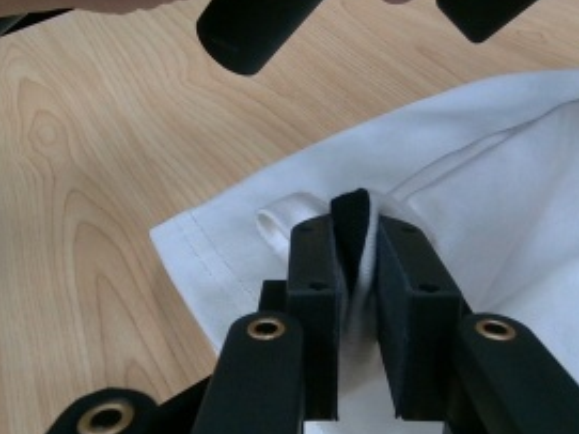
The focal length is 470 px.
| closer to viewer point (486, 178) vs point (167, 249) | point (486, 178) |
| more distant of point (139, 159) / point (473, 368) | point (139, 159) |
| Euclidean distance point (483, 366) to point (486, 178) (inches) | 3.7 |
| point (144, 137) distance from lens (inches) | 10.9 |
